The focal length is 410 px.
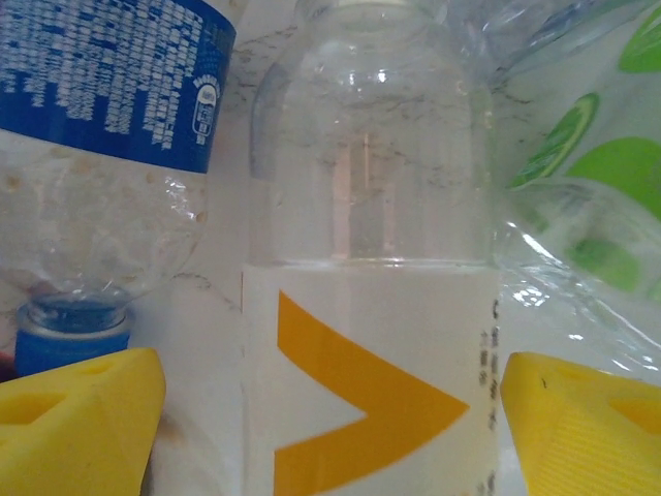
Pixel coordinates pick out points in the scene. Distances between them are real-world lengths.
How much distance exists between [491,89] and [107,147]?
12.2 cm

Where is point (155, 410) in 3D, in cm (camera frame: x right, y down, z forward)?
(-4.0, 3.8, 9.2)

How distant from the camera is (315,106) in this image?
92 mm

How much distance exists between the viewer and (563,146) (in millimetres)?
105

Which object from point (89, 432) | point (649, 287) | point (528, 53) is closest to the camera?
point (89, 432)

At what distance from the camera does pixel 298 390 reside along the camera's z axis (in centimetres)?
8.1

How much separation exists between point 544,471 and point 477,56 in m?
0.13

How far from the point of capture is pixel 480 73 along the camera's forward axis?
14.0cm

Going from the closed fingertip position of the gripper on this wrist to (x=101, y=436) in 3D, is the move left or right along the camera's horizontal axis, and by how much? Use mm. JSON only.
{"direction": "left", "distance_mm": 42}

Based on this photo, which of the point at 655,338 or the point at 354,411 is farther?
the point at 655,338

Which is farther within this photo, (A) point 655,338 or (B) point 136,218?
(A) point 655,338

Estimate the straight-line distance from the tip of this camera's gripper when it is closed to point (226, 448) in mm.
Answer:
78

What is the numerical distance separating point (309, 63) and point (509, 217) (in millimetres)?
89

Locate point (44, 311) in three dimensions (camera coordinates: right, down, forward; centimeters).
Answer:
(-8.1, 1.9, 11.5)

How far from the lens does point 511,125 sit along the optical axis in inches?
5.52

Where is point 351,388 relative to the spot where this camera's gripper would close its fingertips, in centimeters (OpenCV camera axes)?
(0.3, -0.3, -1.8)

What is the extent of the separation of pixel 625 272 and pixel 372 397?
6.6cm

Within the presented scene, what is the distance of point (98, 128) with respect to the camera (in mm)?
91

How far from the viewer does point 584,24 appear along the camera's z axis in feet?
0.45

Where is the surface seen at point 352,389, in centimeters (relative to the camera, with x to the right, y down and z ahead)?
(0.5, 2.7, 7.7)

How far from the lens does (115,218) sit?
0.345ft

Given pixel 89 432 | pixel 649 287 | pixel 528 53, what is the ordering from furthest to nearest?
pixel 528 53, pixel 649 287, pixel 89 432

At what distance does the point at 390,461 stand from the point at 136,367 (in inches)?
2.16

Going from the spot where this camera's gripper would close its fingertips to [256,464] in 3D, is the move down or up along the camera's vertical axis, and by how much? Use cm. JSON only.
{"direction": "down", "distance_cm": 1.9}

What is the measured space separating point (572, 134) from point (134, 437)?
0.13m

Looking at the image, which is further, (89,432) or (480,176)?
(480,176)

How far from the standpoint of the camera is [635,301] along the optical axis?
14.3cm
